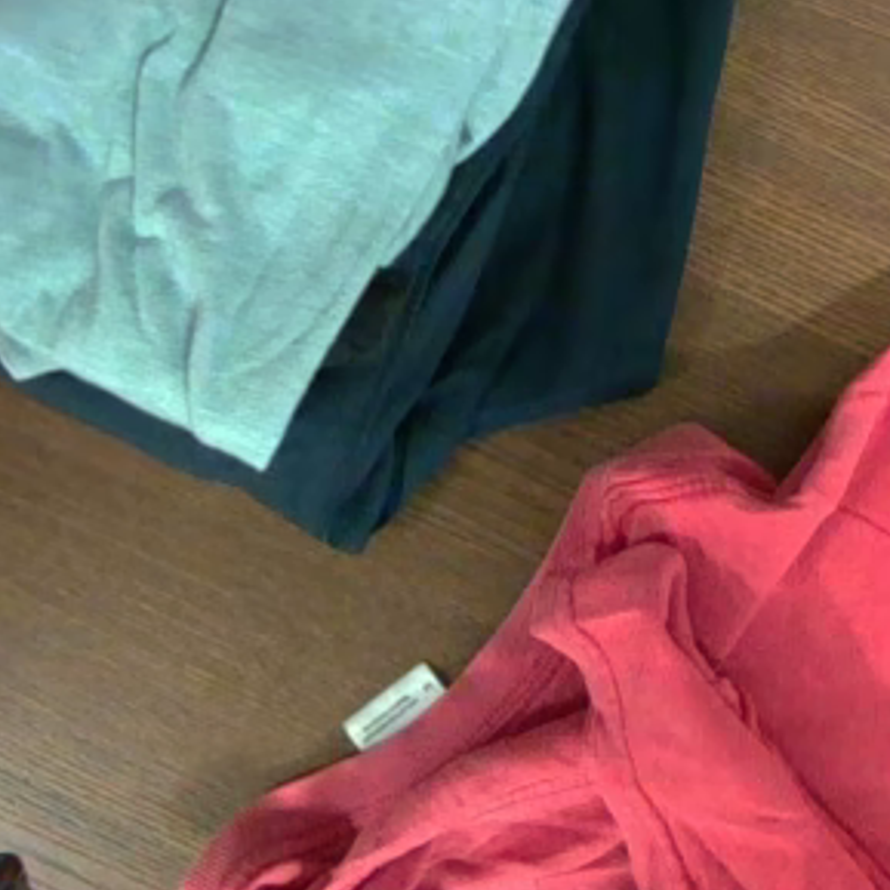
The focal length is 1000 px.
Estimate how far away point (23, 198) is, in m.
0.241
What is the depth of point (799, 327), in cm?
30.6
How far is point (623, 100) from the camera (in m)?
0.282
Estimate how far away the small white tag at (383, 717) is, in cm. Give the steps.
Real size: about 3.3 cm
Opposite edges: (352, 742), (435, 678)
Size in pixels = sqrt((435 - 352)^2 + (742 - 678)^2) = 105 px
Distance from the camera = focal length * real size / size in pixels = 1000 * 3.3 / 105 = 31.4 cm
